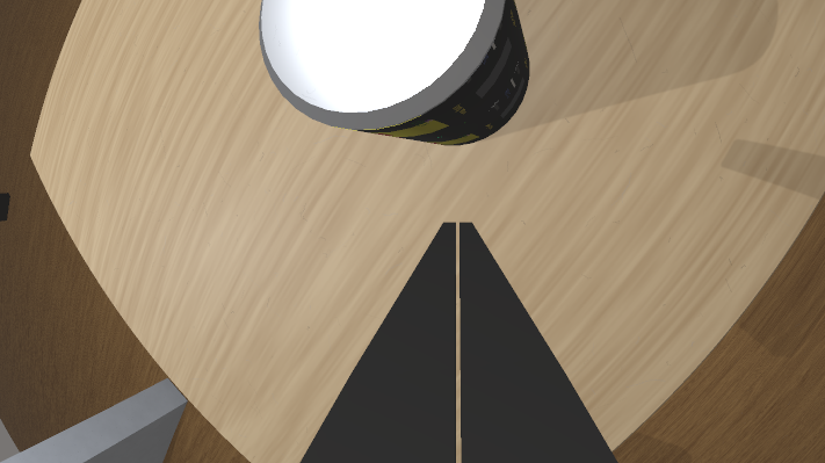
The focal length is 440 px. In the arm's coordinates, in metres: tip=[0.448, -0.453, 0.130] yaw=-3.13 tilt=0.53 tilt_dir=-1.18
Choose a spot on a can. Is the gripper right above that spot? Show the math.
Can: pixel (396, 24)
Going straight down, the gripper lands at: (500, 204)
Gap right in the picture ≈ -0.012 m
Gap up in the picture ≈ 0.054 m
Picture right, in the arm's axes = (cos(yaw), sin(yaw)) = (cos(-3.13), sin(-3.13)) = (-1.000, -0.012)
Picture up, in the arm's axes = (-sin(yaw), cos(yaw)) = (0.012, -1.000)
Move = gap right · picture right + gap up · picture up = -0.012 · (-1.000, -0.012) + 0.054 · (0.012, -1.000) = (0.013, -0.054) m
New position = tip + move = (0.448, -0.453) + (0.013, -0.054) = (0.461, -0.507) m
Distance to move = √(0.013² + (-0.054)²) = 0.056 m
Lined up (within 0.02 m)? 0.056 ≥ 0.02, so no
